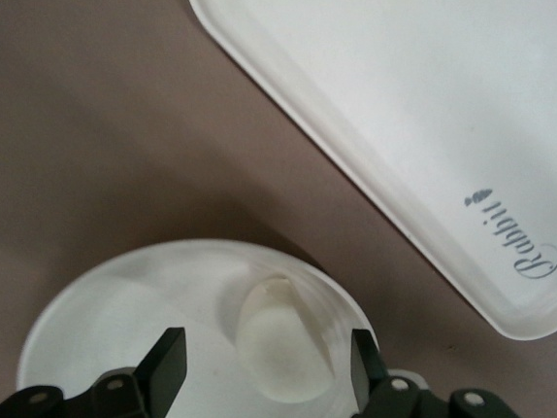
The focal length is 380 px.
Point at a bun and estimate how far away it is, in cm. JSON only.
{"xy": [266, 358], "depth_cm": 20.6}
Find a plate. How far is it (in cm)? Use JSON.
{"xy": [123, 318], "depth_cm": 20.8}
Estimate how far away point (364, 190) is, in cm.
20.1
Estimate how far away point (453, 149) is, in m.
0.20
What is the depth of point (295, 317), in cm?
20.5
